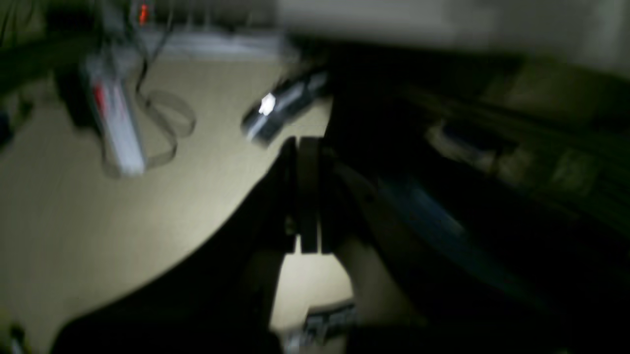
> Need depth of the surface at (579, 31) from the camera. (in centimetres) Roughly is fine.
Roughly 21 centimetres.
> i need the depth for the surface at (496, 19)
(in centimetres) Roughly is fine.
I'd estimate 18 centimetres.
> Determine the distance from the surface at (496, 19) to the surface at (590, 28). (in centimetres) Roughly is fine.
10 centimetres
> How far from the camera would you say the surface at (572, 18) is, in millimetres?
199 millimetres from the camera.
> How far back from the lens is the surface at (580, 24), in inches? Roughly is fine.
I'd say 8 inches.
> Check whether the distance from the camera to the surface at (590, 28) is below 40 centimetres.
Yes
